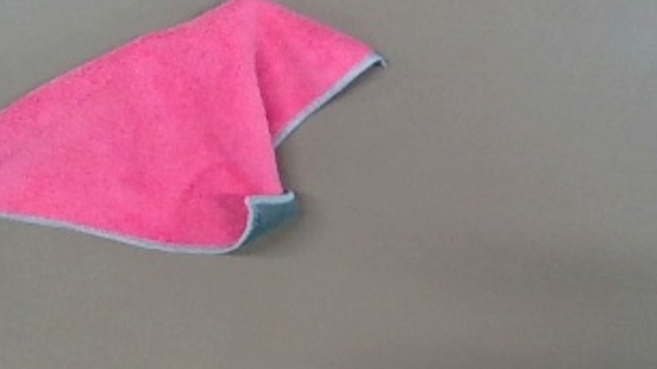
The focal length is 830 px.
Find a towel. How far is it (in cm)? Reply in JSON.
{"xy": [170, 144], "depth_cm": 55.8}
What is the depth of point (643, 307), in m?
0.592
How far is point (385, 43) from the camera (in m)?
0.554
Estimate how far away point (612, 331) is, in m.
0.596
